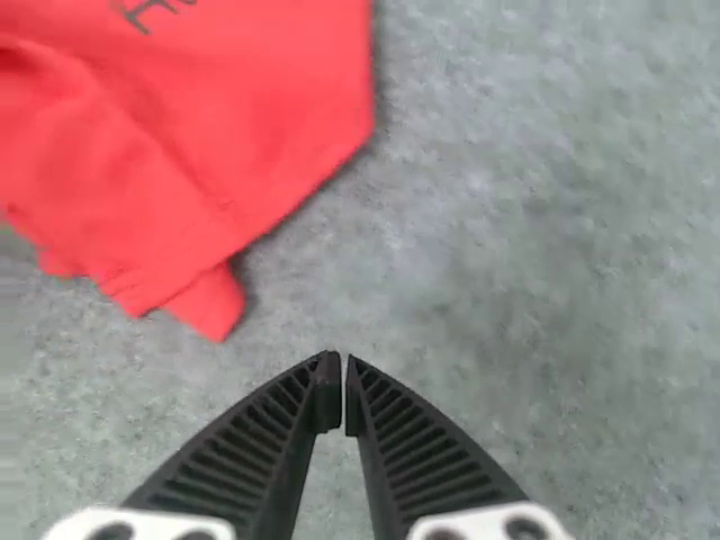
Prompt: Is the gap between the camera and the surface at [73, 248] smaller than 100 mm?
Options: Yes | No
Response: No

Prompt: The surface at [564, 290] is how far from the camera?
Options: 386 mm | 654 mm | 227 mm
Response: 227 mm

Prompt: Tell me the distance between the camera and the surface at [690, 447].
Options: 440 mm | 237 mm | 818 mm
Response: 237 mm

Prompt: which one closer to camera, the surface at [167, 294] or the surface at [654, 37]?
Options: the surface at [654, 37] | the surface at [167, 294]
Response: the surface at [167, 294]

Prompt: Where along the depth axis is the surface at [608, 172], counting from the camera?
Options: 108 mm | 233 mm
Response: 233 mm

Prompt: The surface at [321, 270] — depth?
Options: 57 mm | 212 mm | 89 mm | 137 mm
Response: 212 mm

